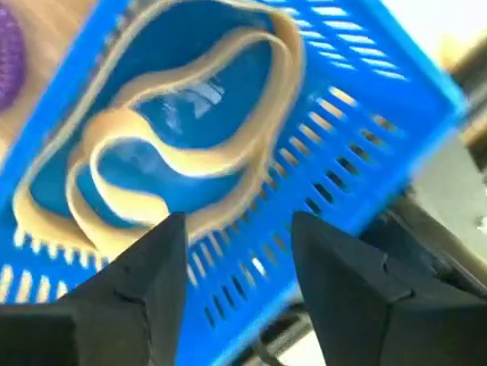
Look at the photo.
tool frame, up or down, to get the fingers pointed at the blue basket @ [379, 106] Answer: up
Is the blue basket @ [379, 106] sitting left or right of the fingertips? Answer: right
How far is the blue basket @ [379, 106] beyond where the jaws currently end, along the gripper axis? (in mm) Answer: 46
